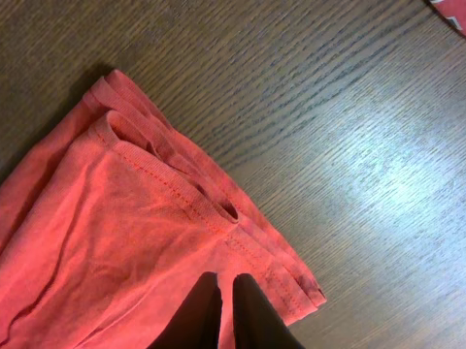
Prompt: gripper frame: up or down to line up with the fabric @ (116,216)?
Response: down

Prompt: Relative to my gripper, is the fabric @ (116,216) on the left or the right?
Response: left

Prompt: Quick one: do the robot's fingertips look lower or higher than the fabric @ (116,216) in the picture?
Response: lower

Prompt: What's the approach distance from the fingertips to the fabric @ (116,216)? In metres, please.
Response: 0.075

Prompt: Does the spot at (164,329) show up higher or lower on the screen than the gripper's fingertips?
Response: lower

